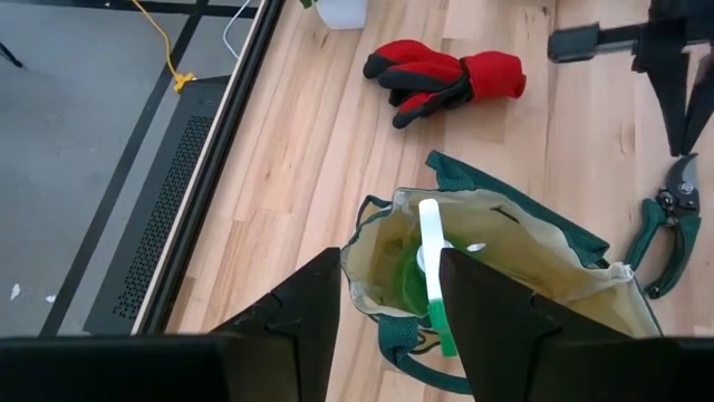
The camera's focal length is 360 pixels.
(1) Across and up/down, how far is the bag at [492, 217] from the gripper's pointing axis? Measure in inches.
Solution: right 3.2 inches, then down 1.5 inches
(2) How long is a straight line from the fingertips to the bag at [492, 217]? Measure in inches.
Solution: 6.4 inches
